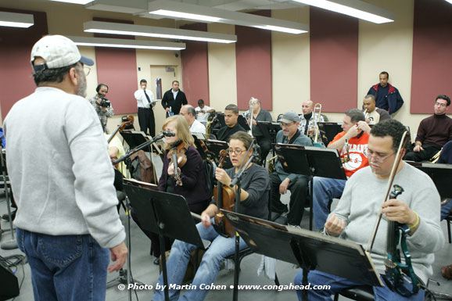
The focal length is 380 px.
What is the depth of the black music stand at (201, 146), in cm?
446.9
